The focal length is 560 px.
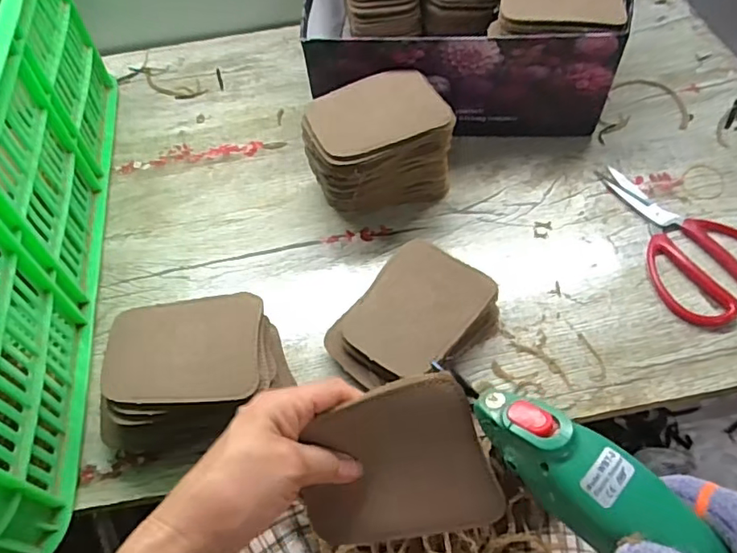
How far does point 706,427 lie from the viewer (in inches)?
36.95

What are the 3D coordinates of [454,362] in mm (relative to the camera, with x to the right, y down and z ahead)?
(72, 72, 465)

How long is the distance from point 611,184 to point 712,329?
0.176 metres

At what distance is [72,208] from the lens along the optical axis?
1.744 feet

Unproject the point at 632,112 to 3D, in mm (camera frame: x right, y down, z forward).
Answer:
(298, -186, 629)

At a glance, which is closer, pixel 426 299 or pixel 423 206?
pixel 426 299

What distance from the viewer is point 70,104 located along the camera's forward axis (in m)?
0.572

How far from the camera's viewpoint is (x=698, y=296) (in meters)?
0.484

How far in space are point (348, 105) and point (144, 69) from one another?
391 millimetres

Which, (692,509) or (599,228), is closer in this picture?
(692,509)

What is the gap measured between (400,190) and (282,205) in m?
0.128

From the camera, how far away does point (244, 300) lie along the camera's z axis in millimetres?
445

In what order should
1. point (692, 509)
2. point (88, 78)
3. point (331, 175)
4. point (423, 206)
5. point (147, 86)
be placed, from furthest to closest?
point (147, 86) → point (88, 78) → point (423, 206) → point (331, 175) → point (692, 509)

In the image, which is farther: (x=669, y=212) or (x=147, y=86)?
(x=147, y=86)

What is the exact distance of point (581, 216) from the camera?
1.799 ft

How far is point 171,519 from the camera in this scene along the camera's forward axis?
0.267 m

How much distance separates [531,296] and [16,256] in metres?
0.415

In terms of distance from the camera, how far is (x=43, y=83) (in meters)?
0.506

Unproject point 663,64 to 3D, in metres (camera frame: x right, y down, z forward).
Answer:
(0.360, -0.259, 0.680)

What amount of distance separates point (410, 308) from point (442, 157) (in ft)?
0.538

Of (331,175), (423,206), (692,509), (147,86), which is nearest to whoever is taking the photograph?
(692,509)

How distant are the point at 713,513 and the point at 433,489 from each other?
0.449 feet

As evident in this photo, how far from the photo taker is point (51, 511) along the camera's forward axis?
1.323 feet
